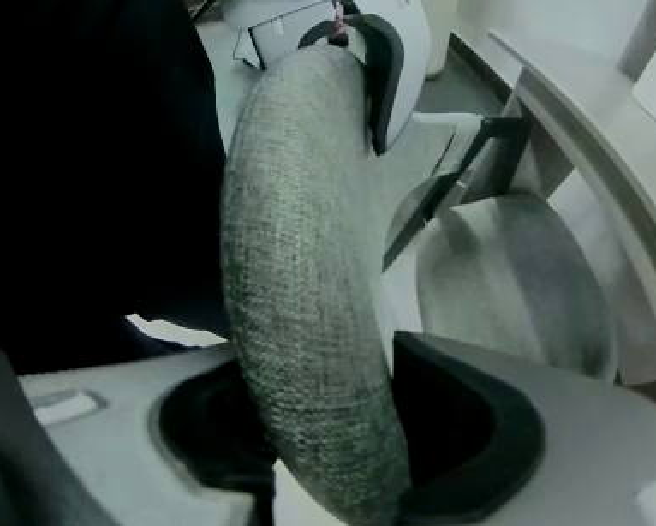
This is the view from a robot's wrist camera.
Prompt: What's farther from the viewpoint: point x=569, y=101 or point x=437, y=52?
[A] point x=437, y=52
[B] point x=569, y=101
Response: [A] point x=437, y=52

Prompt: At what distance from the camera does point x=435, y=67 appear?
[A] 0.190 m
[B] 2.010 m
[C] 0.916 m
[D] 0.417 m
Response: [C] 0.916 m

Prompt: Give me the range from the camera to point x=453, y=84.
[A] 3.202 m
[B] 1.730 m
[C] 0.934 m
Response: [C] 0.934 m

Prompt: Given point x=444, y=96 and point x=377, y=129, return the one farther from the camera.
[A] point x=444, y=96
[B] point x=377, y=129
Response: [A] point x=444, y=96

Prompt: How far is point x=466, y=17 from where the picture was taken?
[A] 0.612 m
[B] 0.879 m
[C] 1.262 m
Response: [B] 0.879 m

